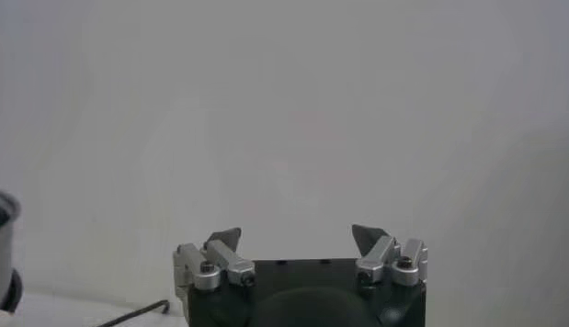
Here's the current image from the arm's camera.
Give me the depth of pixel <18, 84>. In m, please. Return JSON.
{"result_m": 0.456}
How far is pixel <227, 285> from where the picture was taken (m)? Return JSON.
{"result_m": 0.151}
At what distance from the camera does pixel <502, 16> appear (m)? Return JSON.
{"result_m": 0.387}
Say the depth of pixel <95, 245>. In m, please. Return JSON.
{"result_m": 0.477}
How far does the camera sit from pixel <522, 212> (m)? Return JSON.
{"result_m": 0.412}
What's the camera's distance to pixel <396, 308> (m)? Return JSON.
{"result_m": 0.133}
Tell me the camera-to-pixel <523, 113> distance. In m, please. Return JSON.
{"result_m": 0.399}
